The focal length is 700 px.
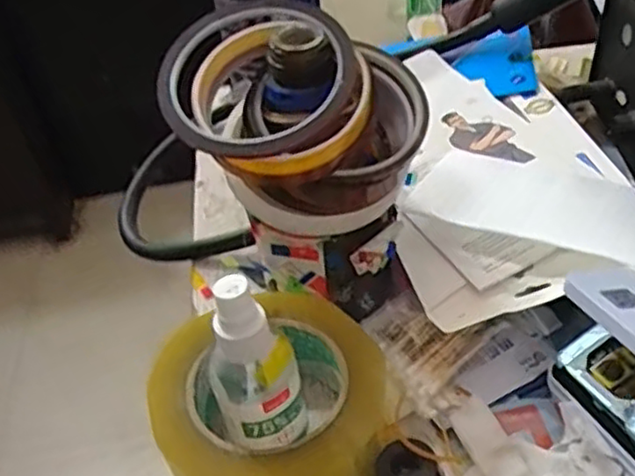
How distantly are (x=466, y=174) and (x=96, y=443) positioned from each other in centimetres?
102.0

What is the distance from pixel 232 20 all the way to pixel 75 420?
109.9 centimetres

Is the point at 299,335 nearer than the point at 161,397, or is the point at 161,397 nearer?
the point at 161,397

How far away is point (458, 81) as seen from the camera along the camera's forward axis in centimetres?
56.2

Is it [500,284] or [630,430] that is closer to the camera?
[630,430]

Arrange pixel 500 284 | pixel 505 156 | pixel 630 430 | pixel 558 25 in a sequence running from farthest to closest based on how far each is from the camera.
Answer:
pixel 558 25
pixel 505 156
pixel 500 284
pixel 630 430

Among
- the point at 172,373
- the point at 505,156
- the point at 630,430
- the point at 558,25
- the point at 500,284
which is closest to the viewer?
the point at 630,430

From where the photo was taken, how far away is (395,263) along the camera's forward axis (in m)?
0.426

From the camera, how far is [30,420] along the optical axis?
129.8 cm

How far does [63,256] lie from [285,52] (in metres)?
1.450

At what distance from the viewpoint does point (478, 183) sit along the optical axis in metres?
0.448

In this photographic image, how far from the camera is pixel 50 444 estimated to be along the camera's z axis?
1259 mm

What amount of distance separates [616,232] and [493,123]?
157mm

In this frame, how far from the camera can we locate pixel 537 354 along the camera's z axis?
0.394 metres

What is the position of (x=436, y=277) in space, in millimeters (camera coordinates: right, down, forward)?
(72, 24, 416)

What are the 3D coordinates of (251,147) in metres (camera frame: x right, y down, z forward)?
(-0.029, -0.040, 0.311)

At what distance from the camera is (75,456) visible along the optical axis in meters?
1.249

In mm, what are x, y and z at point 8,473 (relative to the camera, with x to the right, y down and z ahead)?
(-538, 412, 1247)

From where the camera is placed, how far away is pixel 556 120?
0.503 metres

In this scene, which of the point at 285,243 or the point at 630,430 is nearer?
the point at 630,430

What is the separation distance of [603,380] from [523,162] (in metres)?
0.175

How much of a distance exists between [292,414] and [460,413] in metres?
0.092

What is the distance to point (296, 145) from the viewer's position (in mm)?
312
